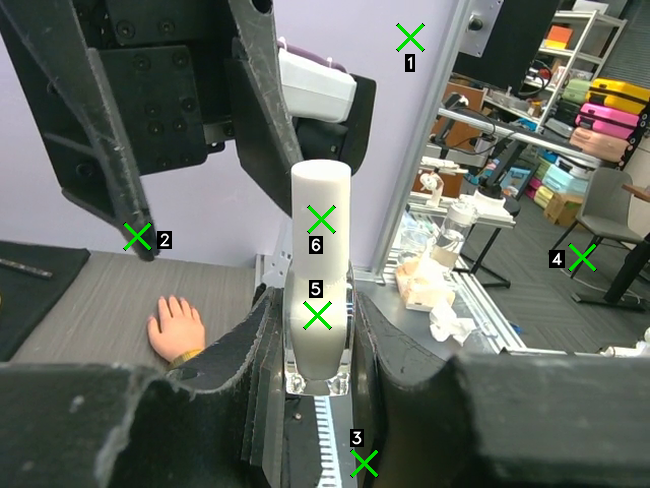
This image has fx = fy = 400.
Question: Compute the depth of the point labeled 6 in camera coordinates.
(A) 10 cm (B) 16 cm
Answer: A

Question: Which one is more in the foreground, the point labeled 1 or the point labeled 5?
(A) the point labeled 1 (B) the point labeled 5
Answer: B

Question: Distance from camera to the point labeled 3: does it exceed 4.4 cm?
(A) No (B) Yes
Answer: B

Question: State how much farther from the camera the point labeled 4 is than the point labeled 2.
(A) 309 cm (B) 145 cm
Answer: A

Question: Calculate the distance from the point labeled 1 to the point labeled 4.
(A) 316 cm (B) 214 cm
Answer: A

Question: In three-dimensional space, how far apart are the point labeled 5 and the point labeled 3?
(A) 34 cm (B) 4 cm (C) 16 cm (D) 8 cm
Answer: B

